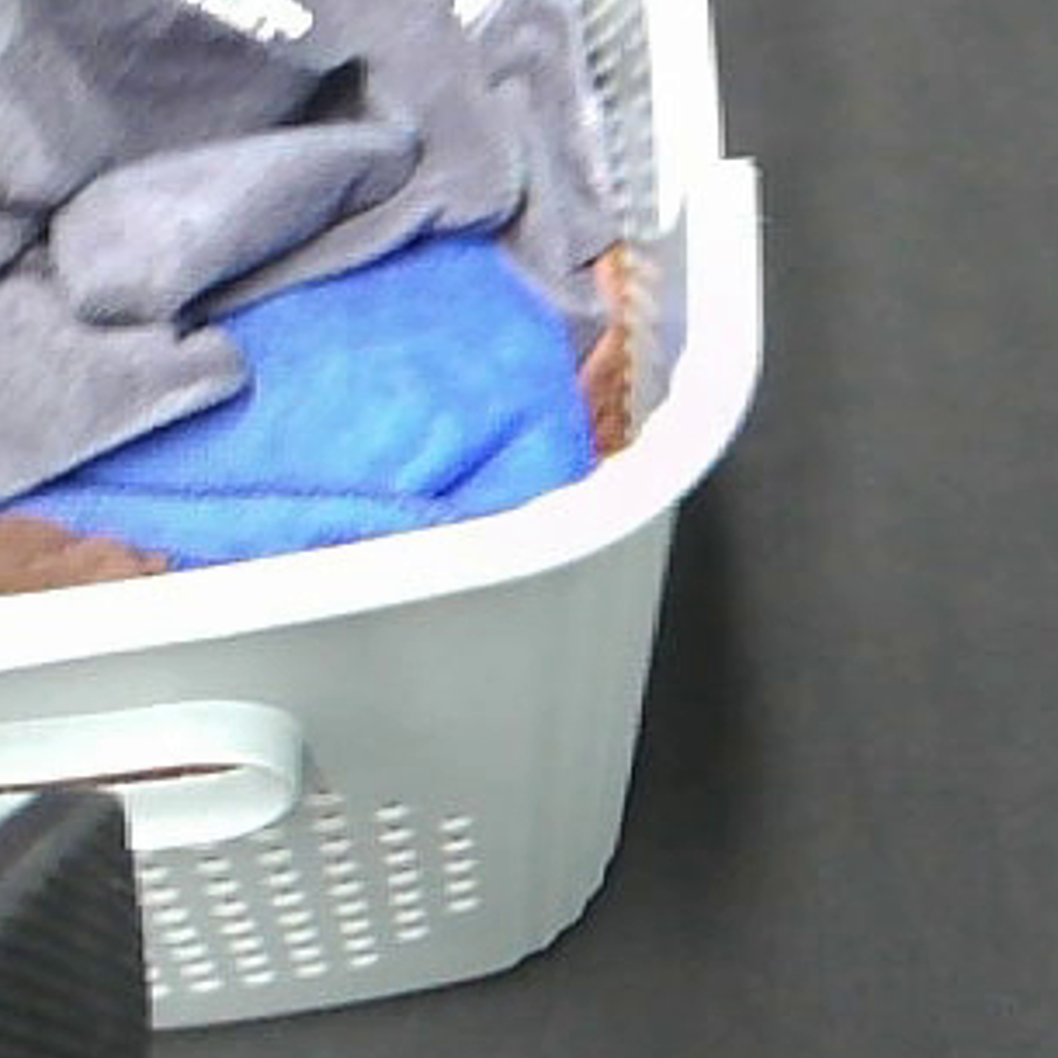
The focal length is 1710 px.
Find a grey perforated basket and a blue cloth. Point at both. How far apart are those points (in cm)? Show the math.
Grey perforated basket: at (411, 705), depth ≈ 25.1 cm
Blue cloth: at (411, 404), depth ≈ 38.9 cm
Difference in the image plane ≈ 5.1 cm
Depth difference = 38.9 − 25.1 = 13.8 cm
Straight-line distance = √(difference in the image plane² + depth difference²) = √(5.1² + 13.8²) = 14.7 cm
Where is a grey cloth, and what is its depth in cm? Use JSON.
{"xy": [8, 168], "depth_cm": 38.5}
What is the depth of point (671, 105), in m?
0.323
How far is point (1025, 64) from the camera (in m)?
0.572
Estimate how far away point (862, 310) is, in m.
0.500
